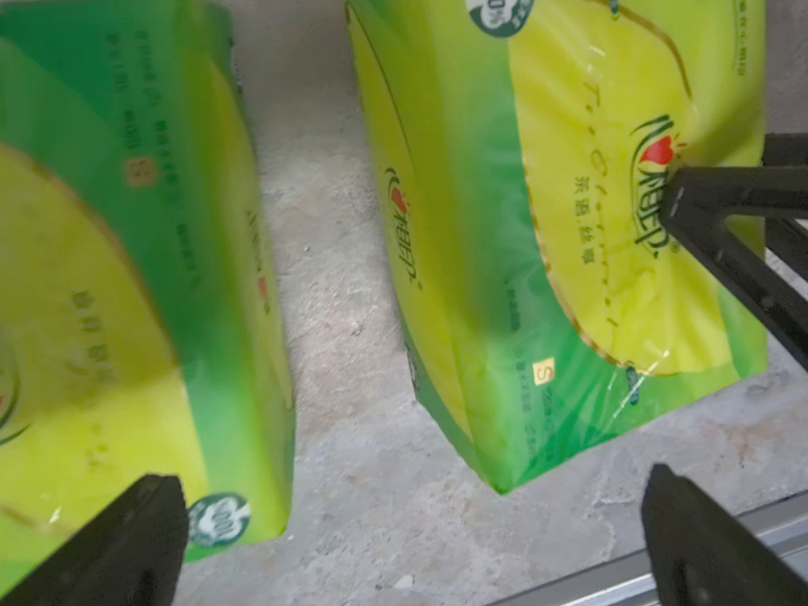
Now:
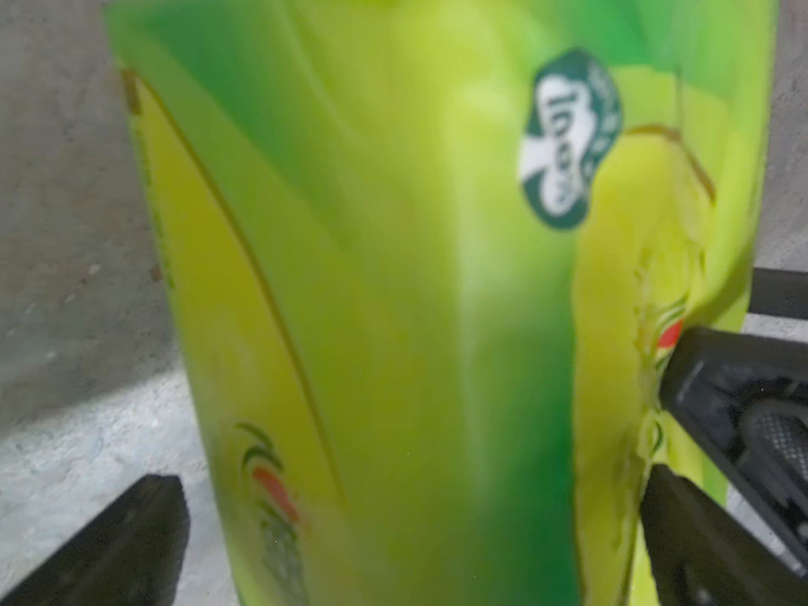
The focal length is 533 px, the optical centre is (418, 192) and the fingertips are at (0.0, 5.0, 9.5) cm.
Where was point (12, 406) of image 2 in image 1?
[347, 167]
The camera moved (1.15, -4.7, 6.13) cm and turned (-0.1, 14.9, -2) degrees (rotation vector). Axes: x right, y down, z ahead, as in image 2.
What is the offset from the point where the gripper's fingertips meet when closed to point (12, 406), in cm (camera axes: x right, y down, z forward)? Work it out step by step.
Same point in image 1: (347, 167)
Lens distortion: small
With the camera's turn undone = (347, 167) rotated by (0.1, -14.9, 2) degrees = (198, 159)
Parallax in y = 159 - 406 = -247 px
Pixels from centre = 159 - 192 = -33 px
Depth = (focal length * move down - pixels from centre * move ahead) / parallax = (533 * (-4.7) - (-33) * 6.13) / (-247) = (-2505.1 - (-202.29)) / (-247) = -2302.81 / (-247) = 9.3 cm
Right of the camera ≈ -7.1 cm
Down from the camera ≈ 3.5 cm
From the fingertips = (right, down, depth) - fingertips = (-7.1, 3.5, 9.3) - (0.0, 5.0, 9.5) = (-7.1, -1.5, -0.2) cm
Would the fingertips close on that exact spot? no
